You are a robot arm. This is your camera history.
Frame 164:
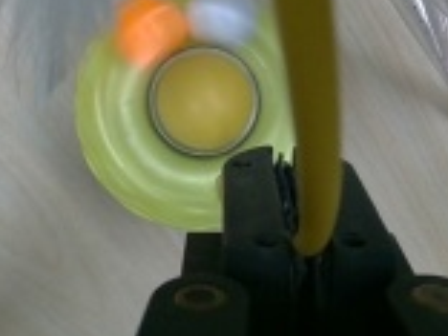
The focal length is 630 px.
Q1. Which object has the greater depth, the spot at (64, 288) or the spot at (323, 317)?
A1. the spot at (64, 288)

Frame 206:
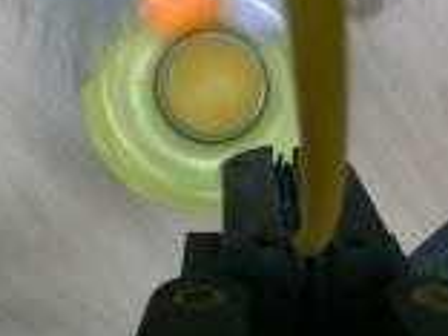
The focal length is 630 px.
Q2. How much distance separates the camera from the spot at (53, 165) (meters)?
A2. around 0.294 meters

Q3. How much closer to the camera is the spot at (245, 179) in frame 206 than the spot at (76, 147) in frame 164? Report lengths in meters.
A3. 0.157 meters

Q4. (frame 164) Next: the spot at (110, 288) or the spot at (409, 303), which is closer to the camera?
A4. the spot at (409, 303)

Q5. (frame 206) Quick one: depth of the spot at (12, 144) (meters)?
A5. around 0.290 meters

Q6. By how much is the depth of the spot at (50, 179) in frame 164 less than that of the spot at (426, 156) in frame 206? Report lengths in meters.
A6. 0.046 meters

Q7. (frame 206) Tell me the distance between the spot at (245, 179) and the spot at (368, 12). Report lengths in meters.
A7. around 0.208 meters

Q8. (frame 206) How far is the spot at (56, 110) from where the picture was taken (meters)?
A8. around 0.288 meters

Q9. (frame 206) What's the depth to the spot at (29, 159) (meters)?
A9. around 0.292 meters

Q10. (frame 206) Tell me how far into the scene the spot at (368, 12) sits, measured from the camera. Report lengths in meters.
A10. around 0.292 meters

